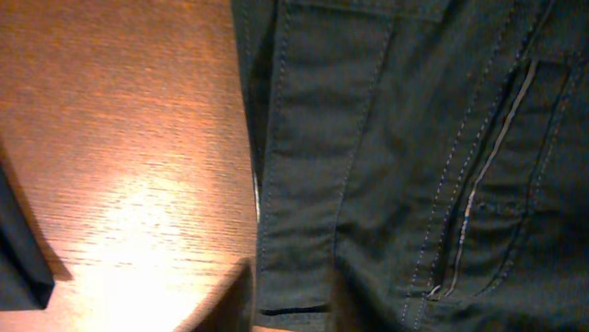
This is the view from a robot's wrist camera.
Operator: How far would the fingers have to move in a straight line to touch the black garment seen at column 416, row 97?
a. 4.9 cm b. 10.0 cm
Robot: b
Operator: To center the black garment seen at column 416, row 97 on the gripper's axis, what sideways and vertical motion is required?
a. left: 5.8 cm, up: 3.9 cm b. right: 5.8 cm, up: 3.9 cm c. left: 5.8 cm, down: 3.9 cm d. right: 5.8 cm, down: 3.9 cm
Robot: b
